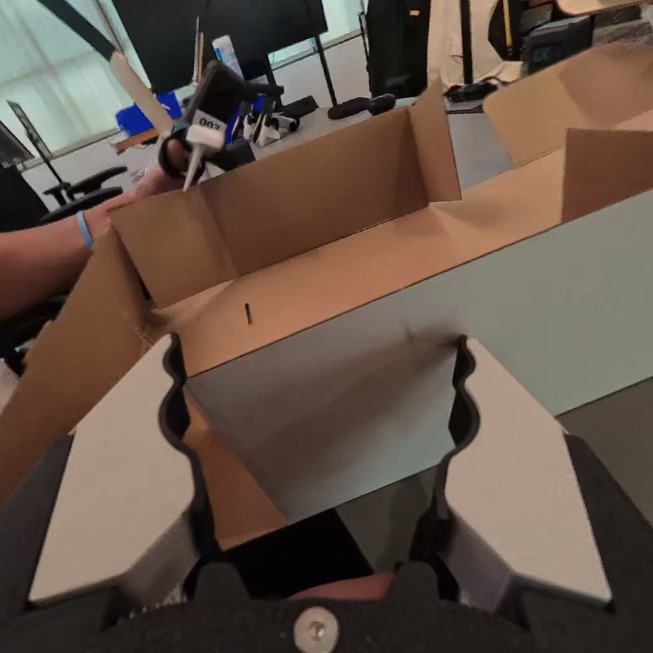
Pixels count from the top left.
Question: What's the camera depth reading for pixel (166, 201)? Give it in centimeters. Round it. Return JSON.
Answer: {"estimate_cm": 39}

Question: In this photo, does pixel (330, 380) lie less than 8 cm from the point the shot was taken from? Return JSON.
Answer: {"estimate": false}

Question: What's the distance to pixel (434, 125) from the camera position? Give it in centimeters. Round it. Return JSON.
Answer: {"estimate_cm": 38}

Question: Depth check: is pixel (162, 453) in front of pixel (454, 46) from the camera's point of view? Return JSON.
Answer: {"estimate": true}

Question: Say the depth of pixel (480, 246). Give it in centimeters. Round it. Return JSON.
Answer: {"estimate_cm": 33}

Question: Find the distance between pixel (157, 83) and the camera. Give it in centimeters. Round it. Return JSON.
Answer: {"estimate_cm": 341}

